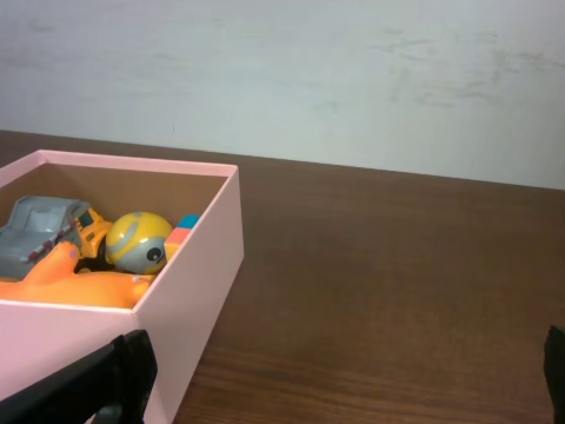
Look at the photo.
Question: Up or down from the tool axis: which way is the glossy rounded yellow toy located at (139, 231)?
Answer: You'd move down.

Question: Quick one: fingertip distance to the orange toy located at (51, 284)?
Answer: About 24.7 centimetres straight-line.

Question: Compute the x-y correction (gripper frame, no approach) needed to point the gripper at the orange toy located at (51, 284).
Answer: Move 19.2 centimetres to the left and 7.8 centimetres down.

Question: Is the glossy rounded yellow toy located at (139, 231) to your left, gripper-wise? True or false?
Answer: True

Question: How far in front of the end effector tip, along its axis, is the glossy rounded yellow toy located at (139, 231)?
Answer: Something like 22.2 centimetres.

